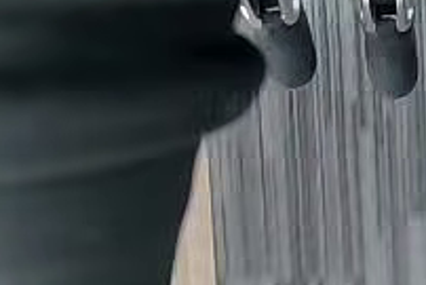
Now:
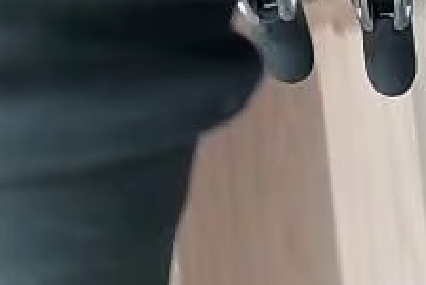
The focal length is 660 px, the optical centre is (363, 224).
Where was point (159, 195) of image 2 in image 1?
on the gripper
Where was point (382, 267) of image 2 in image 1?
hidden
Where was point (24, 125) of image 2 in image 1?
on the gripper
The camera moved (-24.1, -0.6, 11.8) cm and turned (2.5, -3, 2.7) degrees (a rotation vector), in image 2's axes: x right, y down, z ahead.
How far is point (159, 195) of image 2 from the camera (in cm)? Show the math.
Match in image 1: it moves with the camera, so can't triangulate
Depth ~ 6.5 cm
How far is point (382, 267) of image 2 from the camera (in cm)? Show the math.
Match in image 1: hidden, so can't triangulate
Depth ~ 67.8 cm
